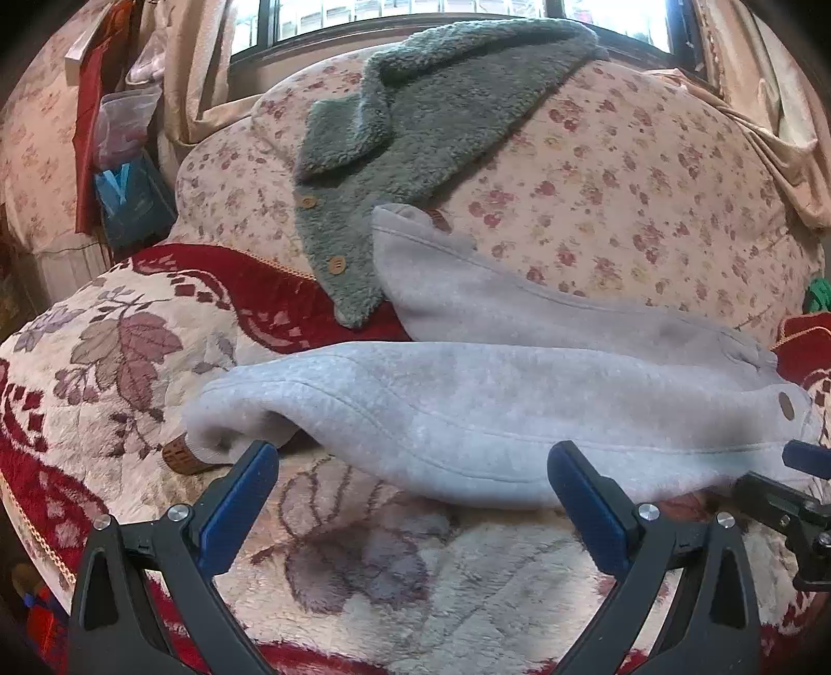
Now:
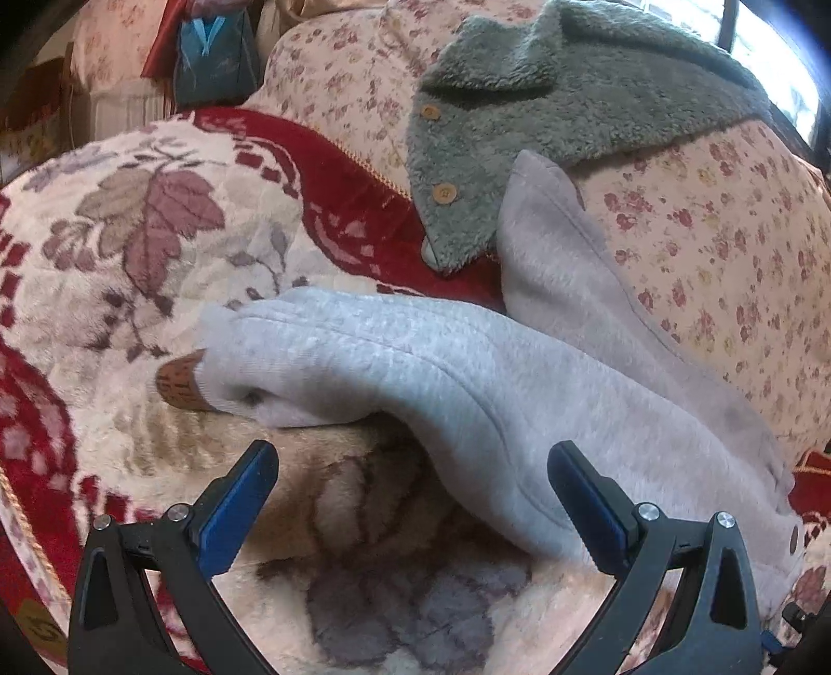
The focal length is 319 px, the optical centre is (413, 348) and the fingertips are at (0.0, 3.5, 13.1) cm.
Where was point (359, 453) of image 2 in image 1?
[307, 468]
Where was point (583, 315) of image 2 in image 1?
[459, 314]
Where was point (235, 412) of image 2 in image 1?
[218, 461]
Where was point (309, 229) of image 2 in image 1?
[246, 330]
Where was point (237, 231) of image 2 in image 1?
[192, 348]
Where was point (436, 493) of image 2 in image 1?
[362, 478]
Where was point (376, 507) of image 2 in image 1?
[323, 499]
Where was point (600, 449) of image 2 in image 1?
[502, 411]
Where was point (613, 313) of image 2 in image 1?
[495, 301]
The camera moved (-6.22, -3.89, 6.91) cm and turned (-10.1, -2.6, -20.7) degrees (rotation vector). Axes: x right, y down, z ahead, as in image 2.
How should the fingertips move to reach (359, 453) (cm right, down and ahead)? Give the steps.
Match in image 1: (307, 468)
Lens distortion: small
Corrected for the turn = (307, 468) rotated by (10.1, 2.6, 20.7) degrees = (302, 368)
Shift in y = 368 - 453 = -85 px
Pixels from centre = 368 - 348 = 20 px
Depth = (focal length · move down - pixels from centre · move ahead) / shift = (319 · (-3.89) - 20 · 6.91) / (-85) = (-1240.91 - 138.2) / (-85) = -1379.11 / (-85) = 16.2 cm
Right of the camera ≈ -2.9 cm
Down from the camera ≈ 5.6 cm
Offset = (right, down, depth) - fingertips = (-2.9, 5.6, 16.2) - (0.0, 3.5, 13.1) = (-2.9, 2.1, 3.1) cm
Between the fingers? no
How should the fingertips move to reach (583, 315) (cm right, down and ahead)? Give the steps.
Match in image 1: (459, 314)
Lens distortion: too large to triangulate
Depth by eye ≈ 24.2 cm
Right of the camera ≈ 14.4 cm
Down from the camera ≈ -2.8 cm
Offset = (right, down, depth) - fingertips = (14.4, -2.8, 24.2) - (0.0, 3.5, 13.1) = (14.4, -6.3, 11.1) cm
Between the fingers? no
